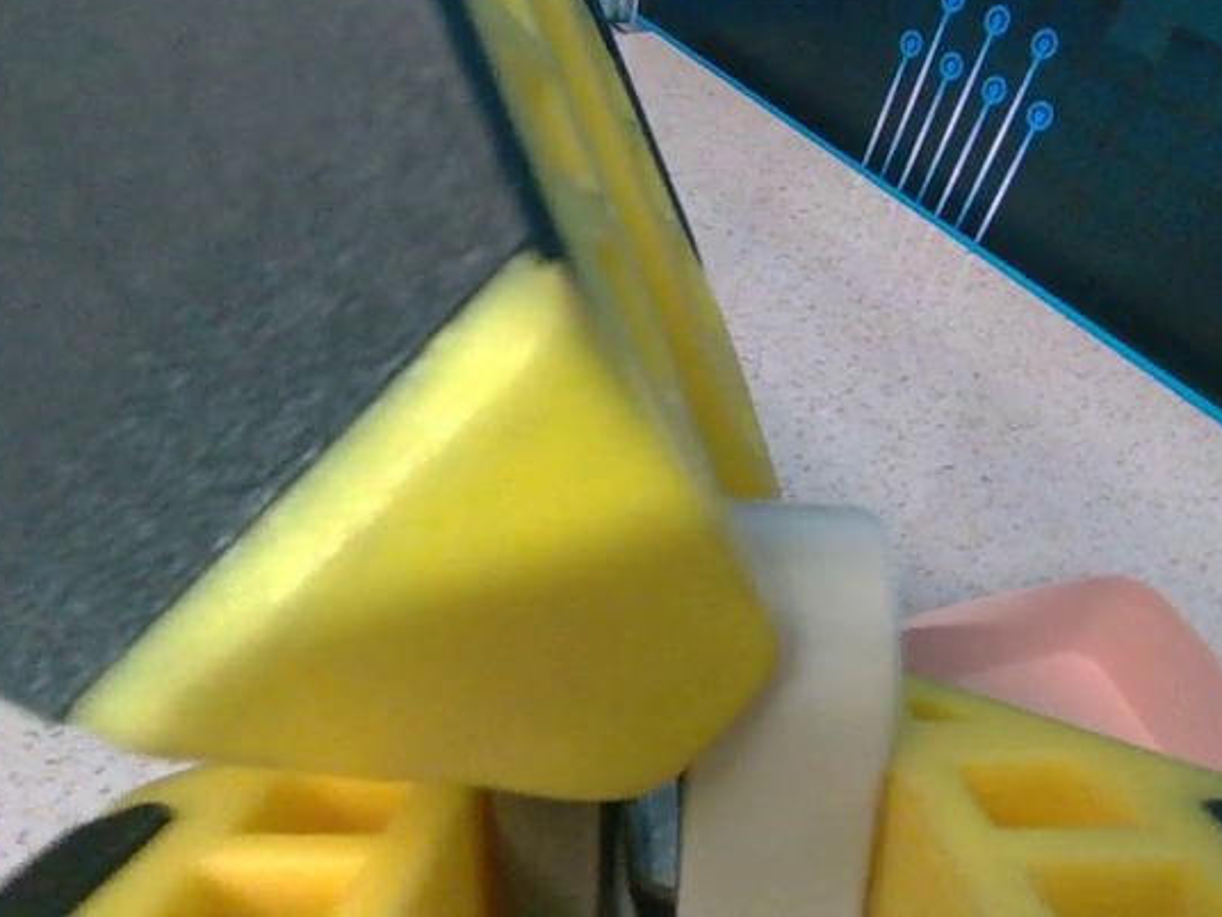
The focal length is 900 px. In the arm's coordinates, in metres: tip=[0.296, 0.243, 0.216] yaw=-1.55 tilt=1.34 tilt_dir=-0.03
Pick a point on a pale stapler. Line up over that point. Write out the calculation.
Pale stapler: at (808, 733)
Spot straight below the gripper: (677, 710)
Error right in the image ≈ 0.004 m
Error up in the image ≈ -0.016 m
Image right, in the arm's axes = (cos(yaw), sin(yaw)) = (cos(-1.55), sin(-1.55)) = (0.021, -1.000)
Image up, in the arm's axes = (-sin(yaw), cos(yaw)) = (1.000, 0.021)
Move = error right × image right + error up × image up = 0.004 × (0.021, -1.000) + (-0.016) × (1.000, 0.021) = (-0.016, -0.004) m
New position = tip + move = (0.296, 0.243) + (-0.016, -0.004) = (0.280, 0.239) m
Length of the move = √((-0.016)² + (-0.004)²) = 0.016 m
Lined up before moving (within 0.02 m)? 0.016 < 0.02, so yes
